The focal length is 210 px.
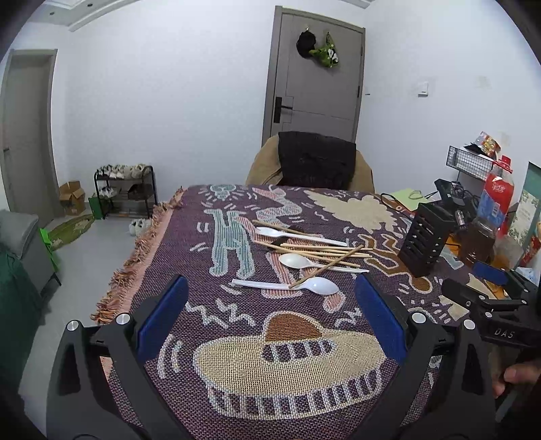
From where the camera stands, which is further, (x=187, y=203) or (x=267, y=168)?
(x=267, y=168)

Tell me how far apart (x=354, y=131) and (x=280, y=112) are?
2.396 feet

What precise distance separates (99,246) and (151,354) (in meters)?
1.84

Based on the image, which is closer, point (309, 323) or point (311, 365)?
point (311, 365)

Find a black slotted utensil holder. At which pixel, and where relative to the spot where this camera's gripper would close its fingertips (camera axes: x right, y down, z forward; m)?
(424, 242), offset (0.276, 0.010, 0.164)

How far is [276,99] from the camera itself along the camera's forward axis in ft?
5.10

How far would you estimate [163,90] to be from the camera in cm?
136.9

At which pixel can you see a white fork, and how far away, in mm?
[291, 233], 409 mm

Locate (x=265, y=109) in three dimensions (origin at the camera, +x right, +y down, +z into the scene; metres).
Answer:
(-0.038, -0.900, 1.589)

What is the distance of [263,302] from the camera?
25.7 cm

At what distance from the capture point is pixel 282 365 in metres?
0.18

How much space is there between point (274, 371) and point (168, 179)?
6.309ft

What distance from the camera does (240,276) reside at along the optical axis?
0.30 metres

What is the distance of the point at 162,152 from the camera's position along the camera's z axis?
1633 mm

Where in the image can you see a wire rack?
(470, 159)

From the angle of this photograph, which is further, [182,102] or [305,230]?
[182,102]

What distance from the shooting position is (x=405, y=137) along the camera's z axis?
1.09m

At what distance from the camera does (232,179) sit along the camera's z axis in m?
1.85

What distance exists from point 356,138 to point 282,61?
98.1 centimetres

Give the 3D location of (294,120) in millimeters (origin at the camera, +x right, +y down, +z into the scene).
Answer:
(210, -835, 1659)
